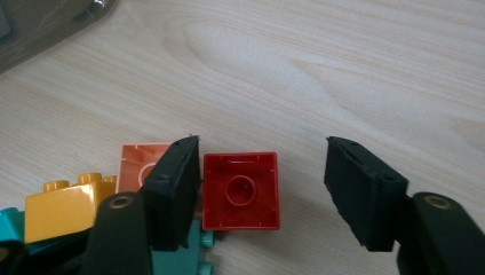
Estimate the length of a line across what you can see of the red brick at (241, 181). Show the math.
Real span ≈ 3.1 cm
Opposite edges: (241, 154), (241, 228)
Span in the image = 228 − 154 = 74 px
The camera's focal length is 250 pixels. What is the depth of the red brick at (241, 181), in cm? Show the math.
Distance = focal length × real span / span in the image = 250 × 3.1 / 74 = 10.5 cm
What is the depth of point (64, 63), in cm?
15.4
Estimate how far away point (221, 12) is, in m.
0.15
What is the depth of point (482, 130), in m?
0.12
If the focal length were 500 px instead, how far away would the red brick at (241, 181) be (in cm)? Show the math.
Distance = focal length × real span / span in the image = 500 × 3.1 / 74 = 20.9 cm
